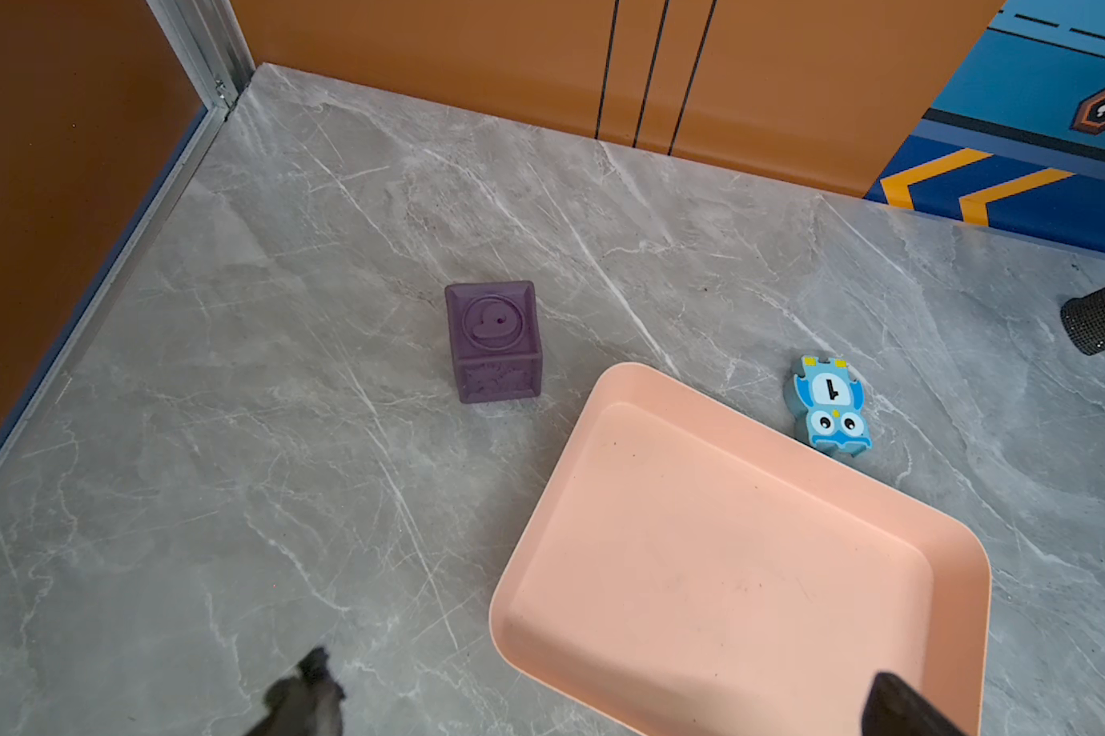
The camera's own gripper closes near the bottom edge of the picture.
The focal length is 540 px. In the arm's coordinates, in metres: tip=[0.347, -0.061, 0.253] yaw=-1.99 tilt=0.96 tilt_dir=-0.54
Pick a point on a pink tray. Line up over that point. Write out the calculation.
Pink tray: pixel (728, 576)
Spot straight below the gripper: (537, 699)
Gap right in the picture ≈ 0.117 m
Gap up in the picture ≈ 0.065 m
Picture right, in the arm's axes = (cos(yaw), sin(yaw)) = (cos(-1.99), sin(-1.99)) = (-0.407, -0.913)
Picture up, in the arm's axes = (-sin(yaw), cos(yaw)) = (0.913, -0.407)
Move = gap right · picture right + gap up · picture up = 0.117 · (-0.407, -0.913) + 0.065 · (0.913, -0.407) = (0.012, -0.133) m
Target = tip + move = (0.347, -0.061) + (0.012, -0.133) = (0.359, -0.194) m
Length of the move = √(0.012² + (-0.133)²) = 0.134 m
Already lined up (within 0.02 m)? 0.134 ≥ 0.02, so no
